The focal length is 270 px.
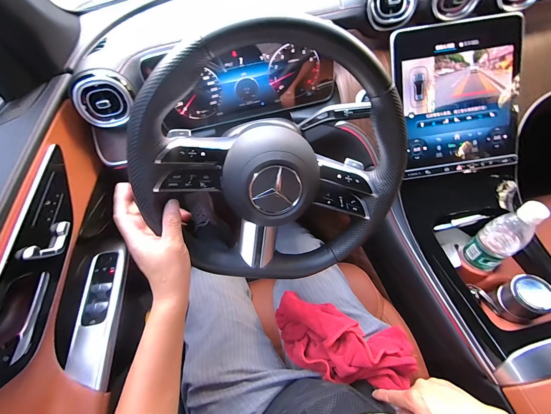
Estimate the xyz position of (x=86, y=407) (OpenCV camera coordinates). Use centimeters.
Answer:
(-27.7, 29.4, 40.0)

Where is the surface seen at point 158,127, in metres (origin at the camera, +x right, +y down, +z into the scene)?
(-0.136, -0.092, 0.319)

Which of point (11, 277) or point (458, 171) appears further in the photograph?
point (458, 171)

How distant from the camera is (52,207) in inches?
16.43

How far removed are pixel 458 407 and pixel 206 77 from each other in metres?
0.651

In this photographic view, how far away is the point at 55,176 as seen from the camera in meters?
0.428

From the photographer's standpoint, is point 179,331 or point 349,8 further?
point 349,8

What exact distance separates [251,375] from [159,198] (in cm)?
37.2

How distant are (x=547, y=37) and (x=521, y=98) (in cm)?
13.1

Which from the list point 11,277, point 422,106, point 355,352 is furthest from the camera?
point 422,106

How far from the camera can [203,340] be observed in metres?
0.534

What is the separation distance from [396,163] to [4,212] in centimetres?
51.5

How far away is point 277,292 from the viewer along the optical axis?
66.4cm

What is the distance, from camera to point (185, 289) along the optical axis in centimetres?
36.8

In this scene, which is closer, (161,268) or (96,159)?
(161,268)

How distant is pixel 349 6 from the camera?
19.46 inches

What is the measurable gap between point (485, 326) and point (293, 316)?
334mm

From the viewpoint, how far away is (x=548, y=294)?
0.464 metres

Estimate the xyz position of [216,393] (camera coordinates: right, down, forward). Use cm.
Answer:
(-10.5, 33.2, 48.6)

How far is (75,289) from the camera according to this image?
0.532 metres

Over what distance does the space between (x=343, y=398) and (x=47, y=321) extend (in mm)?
448

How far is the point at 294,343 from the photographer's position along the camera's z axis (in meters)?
0.551

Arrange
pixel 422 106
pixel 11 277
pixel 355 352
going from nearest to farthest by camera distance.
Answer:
1. pixel 11 277
2. pixel 355 352
3. pixel 422 106
